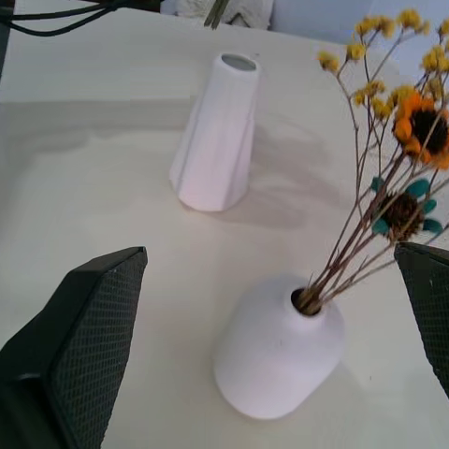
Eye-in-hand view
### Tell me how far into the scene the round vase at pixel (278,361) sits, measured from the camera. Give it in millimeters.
I'd say 208 millimeters.

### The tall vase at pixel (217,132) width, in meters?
I'd estimate 0.063 meters.

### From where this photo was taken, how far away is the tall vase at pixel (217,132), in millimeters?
Its depth is about 324 millimeters.

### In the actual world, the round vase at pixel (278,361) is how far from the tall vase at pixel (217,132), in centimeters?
Just about 19.9 centimeters.

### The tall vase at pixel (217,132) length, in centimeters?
It's 14.6 centimeters long.

